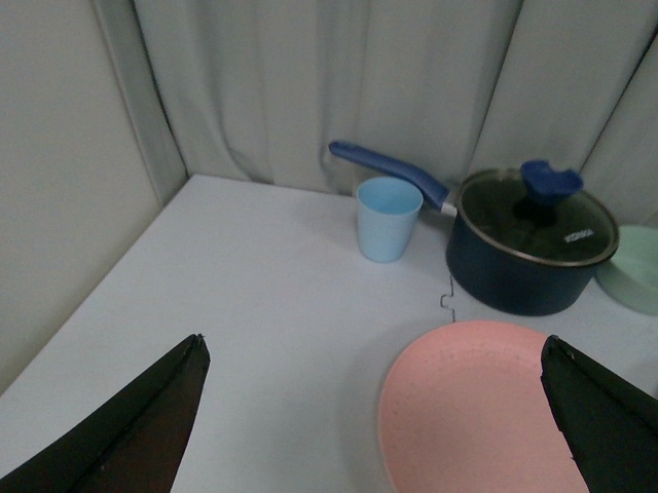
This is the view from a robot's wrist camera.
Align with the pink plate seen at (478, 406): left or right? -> Right.
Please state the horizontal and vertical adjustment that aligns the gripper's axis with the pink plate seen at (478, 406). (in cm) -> Right: 12.7 centimetres; down: 23.7 centimetres.
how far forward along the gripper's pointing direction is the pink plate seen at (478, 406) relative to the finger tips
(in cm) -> 17.3 centimetres.
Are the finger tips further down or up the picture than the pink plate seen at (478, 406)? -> Up.
